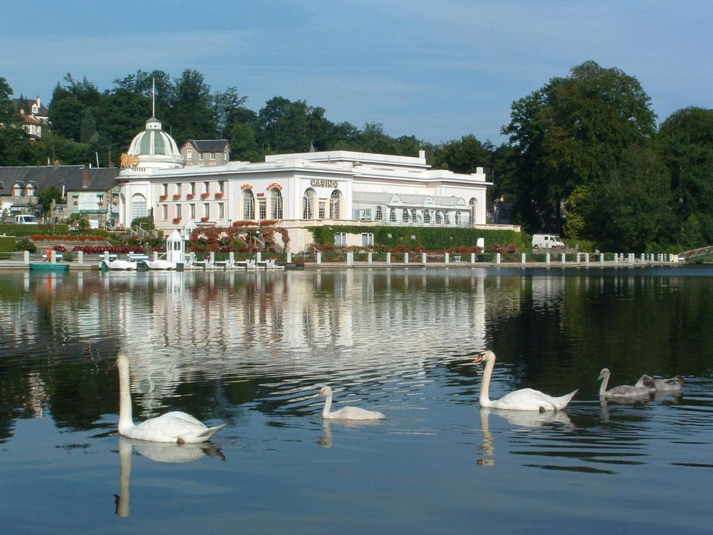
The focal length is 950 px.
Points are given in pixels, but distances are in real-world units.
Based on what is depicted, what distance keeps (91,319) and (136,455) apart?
1789 centimetres

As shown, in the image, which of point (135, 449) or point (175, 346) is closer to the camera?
point (135, 449)

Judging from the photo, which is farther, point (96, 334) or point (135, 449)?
point (96, 334)

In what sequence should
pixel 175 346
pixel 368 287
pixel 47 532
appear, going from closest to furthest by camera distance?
pixel 47 532 → pixel 175 346 → pixel 368 287

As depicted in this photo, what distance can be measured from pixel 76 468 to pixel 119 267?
180 feet

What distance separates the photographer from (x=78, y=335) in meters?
25.3

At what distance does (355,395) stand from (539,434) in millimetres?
4049

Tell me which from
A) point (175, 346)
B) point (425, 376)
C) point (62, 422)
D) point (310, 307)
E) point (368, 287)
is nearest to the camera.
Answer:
point (62, 422)

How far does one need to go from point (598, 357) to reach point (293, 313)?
1280 cm

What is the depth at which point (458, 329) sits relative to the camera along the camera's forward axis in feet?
91.4

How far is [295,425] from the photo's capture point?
553 inches

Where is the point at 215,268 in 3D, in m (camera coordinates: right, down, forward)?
(-10.28, 0.11, 69.69)

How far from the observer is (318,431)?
13.7 meters

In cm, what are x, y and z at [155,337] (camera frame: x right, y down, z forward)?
(-522, 183, 2470)

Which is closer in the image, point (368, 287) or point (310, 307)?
point (310, 307)

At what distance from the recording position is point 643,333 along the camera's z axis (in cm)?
2733

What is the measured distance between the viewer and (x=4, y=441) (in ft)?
43.4

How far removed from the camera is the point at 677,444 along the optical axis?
510 inches

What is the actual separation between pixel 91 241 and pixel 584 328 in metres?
58.9

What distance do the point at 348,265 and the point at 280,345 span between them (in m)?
54.1

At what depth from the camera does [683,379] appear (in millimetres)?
18469

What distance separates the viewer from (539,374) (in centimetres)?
1945

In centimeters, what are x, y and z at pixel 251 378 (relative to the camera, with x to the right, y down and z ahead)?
(-202, 212, 1822)
